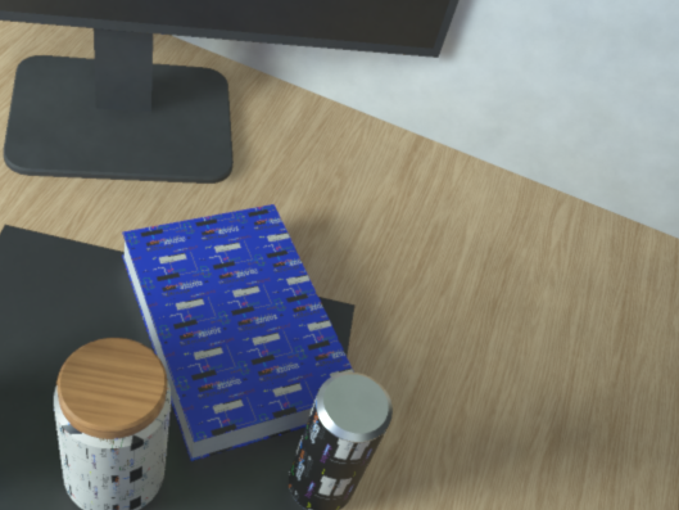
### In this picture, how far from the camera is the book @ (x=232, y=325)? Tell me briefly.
Roughly 0.707 m.

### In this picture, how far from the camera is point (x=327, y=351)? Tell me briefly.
Roughly 0.710 m.

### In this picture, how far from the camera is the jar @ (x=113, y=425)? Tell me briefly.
Roughly 0.519 m.

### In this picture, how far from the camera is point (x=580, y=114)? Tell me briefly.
Roughly 0.867 m.

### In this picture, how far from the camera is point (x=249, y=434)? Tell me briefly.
Roughly 0.672 m.

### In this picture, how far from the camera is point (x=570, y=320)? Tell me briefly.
Roughly 0.831 m.

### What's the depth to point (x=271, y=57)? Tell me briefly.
Depth: 0.951 m.

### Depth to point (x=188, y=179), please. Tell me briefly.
Roughly 0.837 m from the viewpoint.

